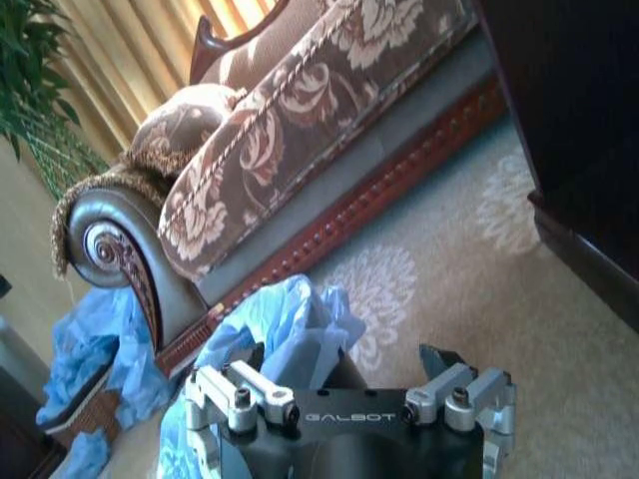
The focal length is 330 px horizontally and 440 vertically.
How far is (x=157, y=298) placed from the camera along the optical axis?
1.052m

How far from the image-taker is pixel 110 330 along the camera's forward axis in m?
1.377

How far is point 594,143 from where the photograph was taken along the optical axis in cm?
50.6

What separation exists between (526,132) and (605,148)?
12.5cm

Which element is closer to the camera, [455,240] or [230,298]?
[455,240]

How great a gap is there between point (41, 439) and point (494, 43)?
2498 mm

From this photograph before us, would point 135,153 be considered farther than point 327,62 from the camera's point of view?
Yes

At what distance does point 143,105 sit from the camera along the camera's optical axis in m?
2.467

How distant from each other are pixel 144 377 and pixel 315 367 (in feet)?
3.853

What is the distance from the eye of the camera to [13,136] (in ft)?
5.761

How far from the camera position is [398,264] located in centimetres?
83.7

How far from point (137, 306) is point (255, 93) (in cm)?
96.0

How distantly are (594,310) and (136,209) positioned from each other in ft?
3.563

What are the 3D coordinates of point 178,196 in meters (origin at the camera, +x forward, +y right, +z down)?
(0.900, -0.402, -0.101)

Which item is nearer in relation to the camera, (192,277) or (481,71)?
(481,71)

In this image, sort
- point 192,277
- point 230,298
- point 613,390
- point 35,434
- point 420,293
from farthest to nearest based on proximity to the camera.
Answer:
point 35,434 → point 230,298 → point 192,277 → point 420,293 → point 613,390

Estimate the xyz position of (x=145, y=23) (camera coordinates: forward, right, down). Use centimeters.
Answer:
(225.2, -124.1, -116.0)

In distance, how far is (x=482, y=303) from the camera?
0.581 m

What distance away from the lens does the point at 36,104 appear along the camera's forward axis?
1.702m

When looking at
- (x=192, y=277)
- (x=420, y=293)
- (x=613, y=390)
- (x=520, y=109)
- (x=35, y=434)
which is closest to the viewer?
(x=613, y=390)

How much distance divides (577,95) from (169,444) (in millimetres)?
665

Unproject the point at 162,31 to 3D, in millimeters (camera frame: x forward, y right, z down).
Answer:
(2276, -1134, -1129)

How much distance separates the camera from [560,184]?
0.527m
